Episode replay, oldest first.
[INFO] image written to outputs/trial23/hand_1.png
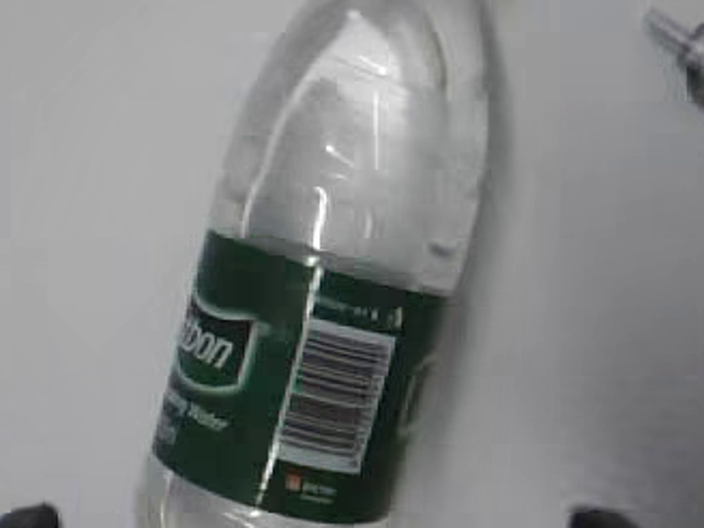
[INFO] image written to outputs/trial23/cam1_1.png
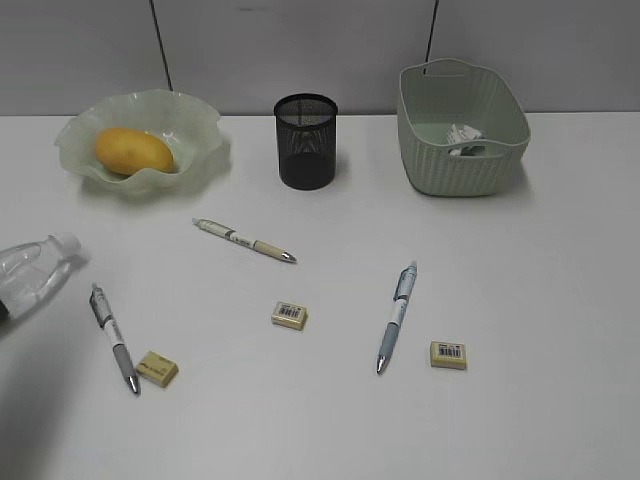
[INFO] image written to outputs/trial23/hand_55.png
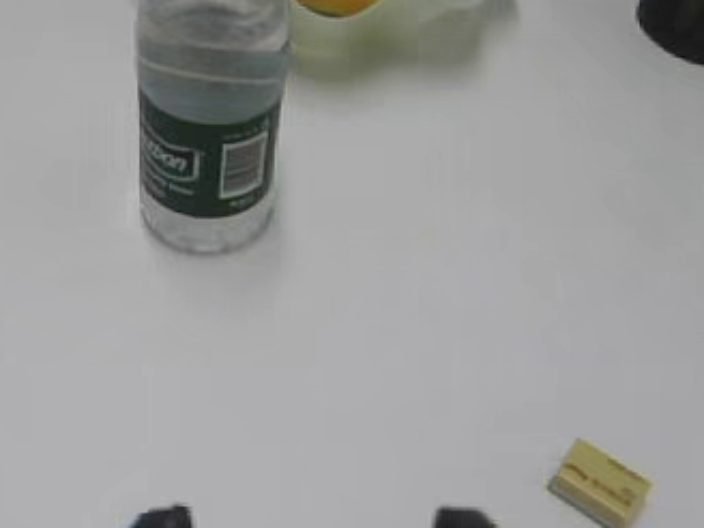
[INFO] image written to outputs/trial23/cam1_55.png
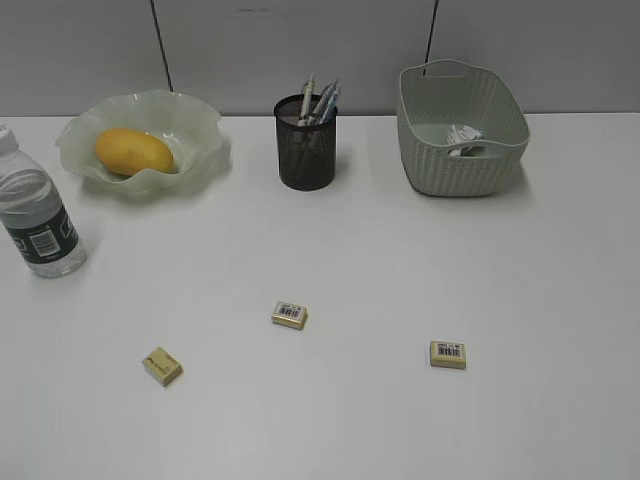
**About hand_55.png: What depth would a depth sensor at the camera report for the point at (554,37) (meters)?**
0.604 m

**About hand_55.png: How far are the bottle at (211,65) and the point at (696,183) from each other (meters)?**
0.270 m

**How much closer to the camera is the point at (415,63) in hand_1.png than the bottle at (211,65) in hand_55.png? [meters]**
0.142 m

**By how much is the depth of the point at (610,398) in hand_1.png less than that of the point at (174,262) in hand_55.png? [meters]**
0.180 m

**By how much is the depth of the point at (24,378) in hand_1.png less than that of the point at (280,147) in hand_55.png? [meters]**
0.210 m

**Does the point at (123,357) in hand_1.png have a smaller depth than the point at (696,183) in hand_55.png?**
yes

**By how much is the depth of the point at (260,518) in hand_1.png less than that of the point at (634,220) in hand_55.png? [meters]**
0.284 m

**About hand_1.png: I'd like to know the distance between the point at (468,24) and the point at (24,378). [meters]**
0.160 m

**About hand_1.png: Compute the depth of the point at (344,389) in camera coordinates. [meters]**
0.230 m

